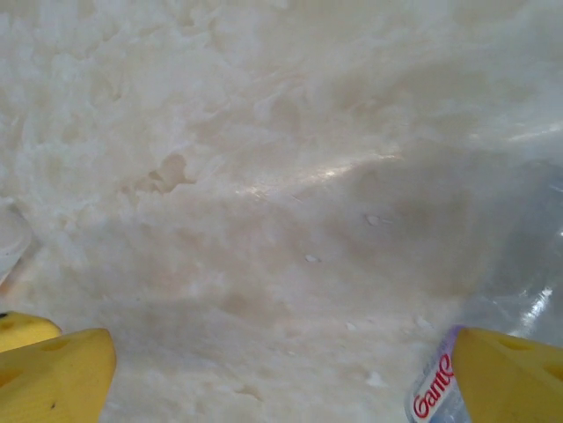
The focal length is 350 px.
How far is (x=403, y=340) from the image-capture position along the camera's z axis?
22.7cm

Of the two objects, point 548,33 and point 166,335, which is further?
point 166,335

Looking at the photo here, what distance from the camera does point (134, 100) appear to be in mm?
271

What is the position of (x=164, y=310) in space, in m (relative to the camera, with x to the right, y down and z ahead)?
(-0.105, 0.085, 0.309)

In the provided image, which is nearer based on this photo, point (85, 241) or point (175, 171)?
point (175, 171)

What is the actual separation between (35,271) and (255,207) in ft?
0.945

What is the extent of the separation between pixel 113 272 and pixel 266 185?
186mm

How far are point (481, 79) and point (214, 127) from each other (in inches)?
6.62

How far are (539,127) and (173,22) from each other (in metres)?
0.237

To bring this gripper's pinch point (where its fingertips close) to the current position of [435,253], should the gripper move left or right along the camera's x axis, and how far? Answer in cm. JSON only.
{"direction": "right", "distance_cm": 9.2}

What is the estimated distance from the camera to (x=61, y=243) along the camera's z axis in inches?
13.65

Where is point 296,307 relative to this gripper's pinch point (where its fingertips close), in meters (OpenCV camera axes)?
(0.010, 0.033, 0.161)

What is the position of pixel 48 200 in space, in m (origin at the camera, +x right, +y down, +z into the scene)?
(-0.231, -0.015, 0.339)

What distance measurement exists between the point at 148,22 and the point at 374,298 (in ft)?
0.831

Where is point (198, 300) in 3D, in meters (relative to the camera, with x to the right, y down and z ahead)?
(-0.070, 0.072, 0.291)

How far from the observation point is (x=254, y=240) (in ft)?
0.839

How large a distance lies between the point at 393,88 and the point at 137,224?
0.751 ft

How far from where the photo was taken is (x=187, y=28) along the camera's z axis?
0.240 meters

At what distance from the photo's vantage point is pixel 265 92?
0.228 meters

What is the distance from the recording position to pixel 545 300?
0.624ft

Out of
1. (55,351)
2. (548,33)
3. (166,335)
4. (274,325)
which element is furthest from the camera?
(166,335)

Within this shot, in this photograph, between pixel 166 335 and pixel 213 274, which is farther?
pixel 166 335

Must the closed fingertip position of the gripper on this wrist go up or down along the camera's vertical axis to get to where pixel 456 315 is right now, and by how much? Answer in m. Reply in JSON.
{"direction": "down", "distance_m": 0.026}

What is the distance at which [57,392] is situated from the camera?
2.93 inches

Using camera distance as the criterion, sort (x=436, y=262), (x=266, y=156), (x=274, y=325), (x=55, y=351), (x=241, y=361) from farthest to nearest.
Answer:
(x=241, y=361), (x=274, y=325), (x=266, y=156), (x=436, y=262), (x=55, y=351)

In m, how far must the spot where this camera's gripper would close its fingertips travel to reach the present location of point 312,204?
0.146

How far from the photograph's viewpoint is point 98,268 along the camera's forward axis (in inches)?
13.09
